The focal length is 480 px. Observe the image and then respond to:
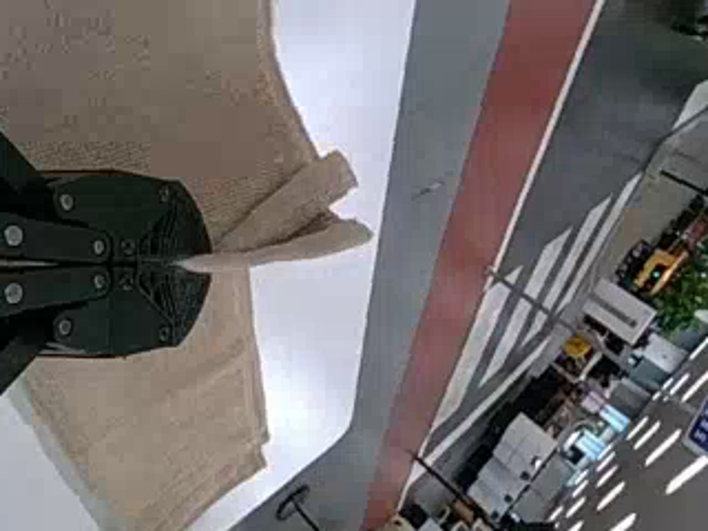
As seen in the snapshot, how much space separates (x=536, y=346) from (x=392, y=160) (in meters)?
6.03

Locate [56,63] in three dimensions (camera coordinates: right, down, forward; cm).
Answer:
(-14.3, -9.8, 23.4)

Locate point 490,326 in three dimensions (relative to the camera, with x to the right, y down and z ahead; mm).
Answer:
(1291, 578, 4499)

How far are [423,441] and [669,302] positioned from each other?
6475mm

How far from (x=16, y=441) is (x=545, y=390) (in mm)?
9621

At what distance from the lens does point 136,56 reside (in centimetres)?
25.7

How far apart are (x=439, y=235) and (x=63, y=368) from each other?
7.696 feet

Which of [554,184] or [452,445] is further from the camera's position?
[452,445]

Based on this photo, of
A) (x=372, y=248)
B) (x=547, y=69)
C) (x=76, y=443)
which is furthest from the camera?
(x=547, y=69)

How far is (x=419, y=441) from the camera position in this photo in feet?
16.90

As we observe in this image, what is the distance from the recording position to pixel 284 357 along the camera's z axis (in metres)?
0.52

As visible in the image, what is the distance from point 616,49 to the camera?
9.623 feet

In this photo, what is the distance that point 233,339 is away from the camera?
0.43 meters

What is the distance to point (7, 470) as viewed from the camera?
356 mm

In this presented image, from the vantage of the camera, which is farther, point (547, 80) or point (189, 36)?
point (547, 80)

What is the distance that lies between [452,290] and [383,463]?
220.6cm

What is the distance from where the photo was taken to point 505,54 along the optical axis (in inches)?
79.89

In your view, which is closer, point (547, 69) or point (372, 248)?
point (372, 248)

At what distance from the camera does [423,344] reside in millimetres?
3402

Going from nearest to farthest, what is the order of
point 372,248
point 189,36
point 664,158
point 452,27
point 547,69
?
1. point 189,36
2. point 372,248
3. point 452,27
4. point 547,69
5. point 664,158

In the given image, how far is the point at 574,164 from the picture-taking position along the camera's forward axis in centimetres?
362.8

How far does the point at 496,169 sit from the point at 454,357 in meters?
2.08

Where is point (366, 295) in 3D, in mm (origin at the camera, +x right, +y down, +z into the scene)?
(15, 35, 567)
